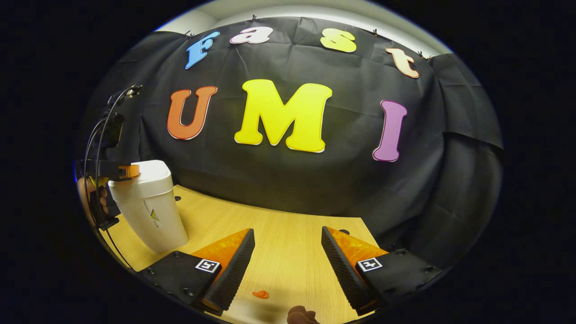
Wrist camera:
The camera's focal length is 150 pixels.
Depth comparison of the surface at (345, 140) and the surface at (358, 209): the farther is the surface at (358, 209).
From the viewpoint of this photo, the surface at (388, 216) is 619 millimetres away.
The range from the camera to the surface at (266, 167) is 590 millimetres.
Between the surface at (317, 127) and the surface at (272, 184), the one more in the foreground is the surface at (317, 127).
The depth of the surface at (386, 237) is 659 millimetres.
